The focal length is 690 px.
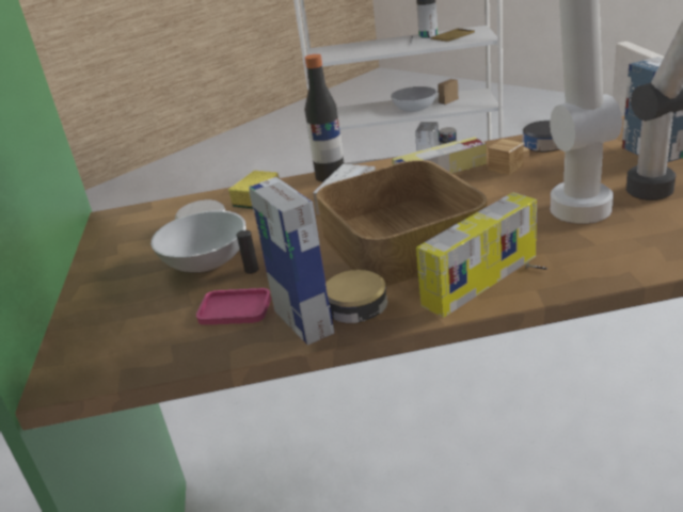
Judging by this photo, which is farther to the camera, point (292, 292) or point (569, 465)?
point (569, 465)

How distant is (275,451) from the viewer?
69.49 inches

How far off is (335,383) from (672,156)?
3.659 feet

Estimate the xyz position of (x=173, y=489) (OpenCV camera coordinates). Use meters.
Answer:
(-0.383, 0.532, 1.564)

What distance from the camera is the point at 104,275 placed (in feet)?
3.595

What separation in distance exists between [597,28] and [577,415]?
1.104 m

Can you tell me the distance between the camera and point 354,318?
2.915ft

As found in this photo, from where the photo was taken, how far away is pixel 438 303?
88.0 centimetres

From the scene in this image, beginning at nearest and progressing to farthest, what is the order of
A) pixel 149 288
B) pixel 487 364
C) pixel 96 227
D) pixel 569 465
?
pixel 149 288
pixel 96 227
pixel 569 465
pixel 487 364

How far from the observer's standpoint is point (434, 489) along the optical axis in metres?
1.600

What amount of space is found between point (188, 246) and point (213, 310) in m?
0.198

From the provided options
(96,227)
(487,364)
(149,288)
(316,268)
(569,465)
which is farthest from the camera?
(487,364)

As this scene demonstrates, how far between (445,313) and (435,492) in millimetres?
857

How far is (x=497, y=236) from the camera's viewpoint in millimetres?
903

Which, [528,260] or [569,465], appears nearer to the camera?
[528,260]

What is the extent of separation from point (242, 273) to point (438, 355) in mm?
1091

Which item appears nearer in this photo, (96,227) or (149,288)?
(149,288)

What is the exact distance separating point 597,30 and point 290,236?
52.1 centimetres

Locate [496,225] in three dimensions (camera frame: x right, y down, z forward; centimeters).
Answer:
(20.2, -4.0, 89.4)

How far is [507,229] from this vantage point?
2.996 feet

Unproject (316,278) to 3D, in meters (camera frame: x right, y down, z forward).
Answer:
(-0.031, 0.028, 0.837)

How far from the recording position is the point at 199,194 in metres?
1.326

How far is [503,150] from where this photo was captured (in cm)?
121.1
